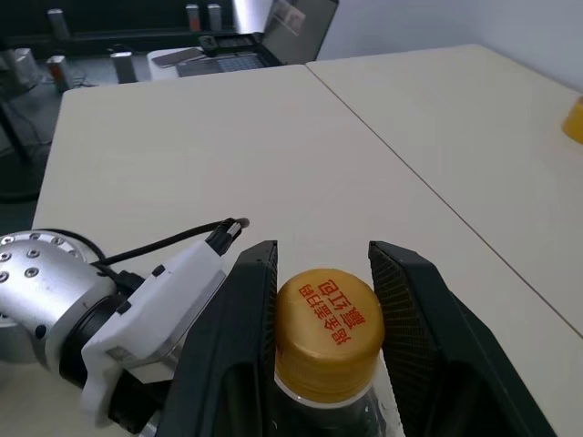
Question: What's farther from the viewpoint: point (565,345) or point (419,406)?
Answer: point (565,345)

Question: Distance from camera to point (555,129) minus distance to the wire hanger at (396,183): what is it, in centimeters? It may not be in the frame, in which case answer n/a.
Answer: n/a

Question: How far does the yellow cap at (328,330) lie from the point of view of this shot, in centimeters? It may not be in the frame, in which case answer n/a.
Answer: 7.9 centimeters

